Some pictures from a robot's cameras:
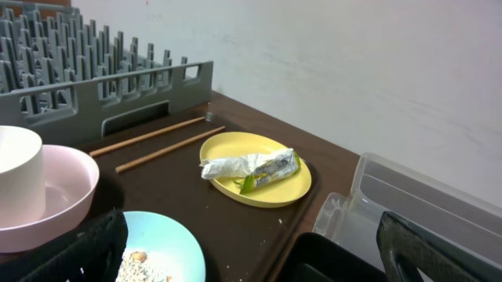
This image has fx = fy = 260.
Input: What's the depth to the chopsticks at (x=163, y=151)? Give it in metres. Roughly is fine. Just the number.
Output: 0.41
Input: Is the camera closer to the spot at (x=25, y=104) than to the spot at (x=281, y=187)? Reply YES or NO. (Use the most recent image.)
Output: YES.
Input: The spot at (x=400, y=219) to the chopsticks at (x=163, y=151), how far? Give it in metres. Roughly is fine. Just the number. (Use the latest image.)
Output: 0.37
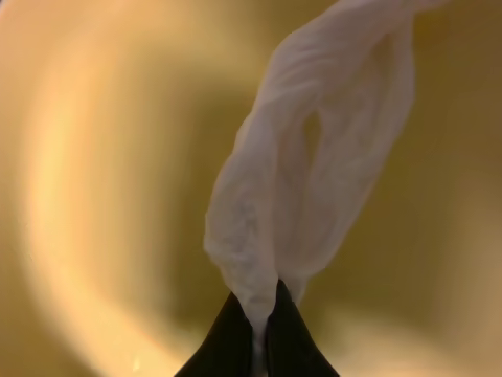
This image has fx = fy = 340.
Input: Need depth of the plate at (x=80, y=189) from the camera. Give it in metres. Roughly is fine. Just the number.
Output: 0.11
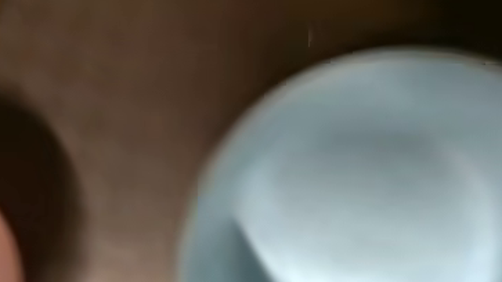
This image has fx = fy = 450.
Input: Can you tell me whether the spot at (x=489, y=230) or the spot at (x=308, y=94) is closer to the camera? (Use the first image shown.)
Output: spot at (x=489, y=230)
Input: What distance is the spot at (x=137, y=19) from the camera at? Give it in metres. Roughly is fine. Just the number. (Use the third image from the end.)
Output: 0.76
